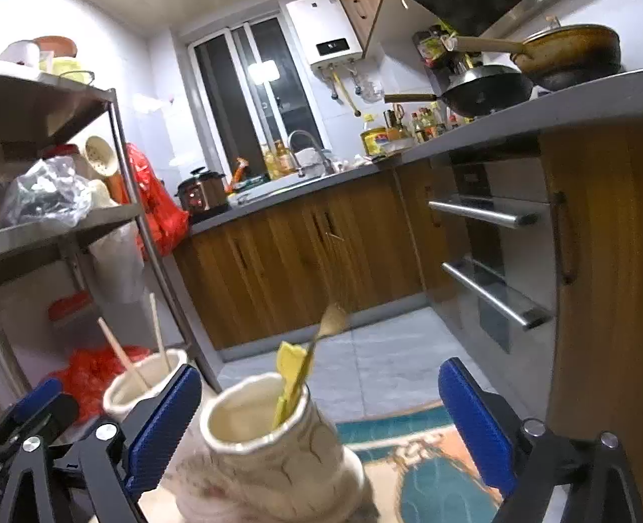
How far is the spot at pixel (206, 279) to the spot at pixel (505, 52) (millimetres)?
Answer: 1565 mm
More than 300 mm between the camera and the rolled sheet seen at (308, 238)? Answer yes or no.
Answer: rolled sheet not visible
